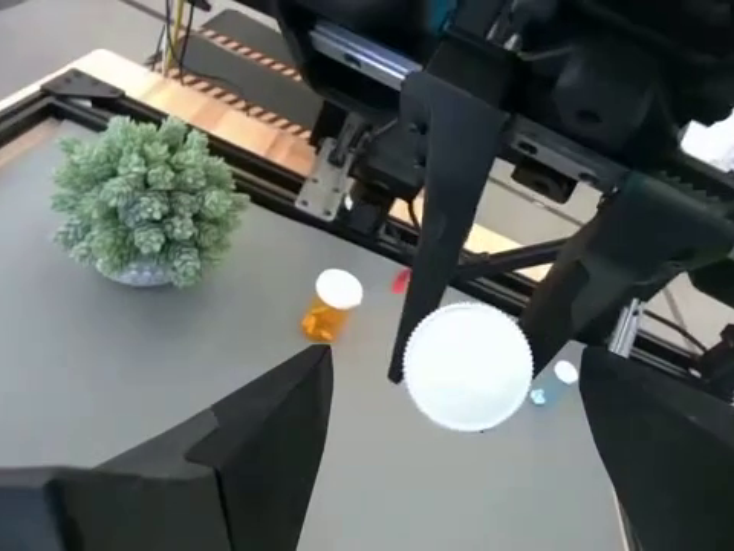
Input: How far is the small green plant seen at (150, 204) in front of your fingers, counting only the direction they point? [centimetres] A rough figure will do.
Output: approximately 26 centimetres
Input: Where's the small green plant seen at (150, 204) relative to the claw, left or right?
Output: left
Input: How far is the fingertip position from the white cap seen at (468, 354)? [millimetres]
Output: approximately 11 millimetres
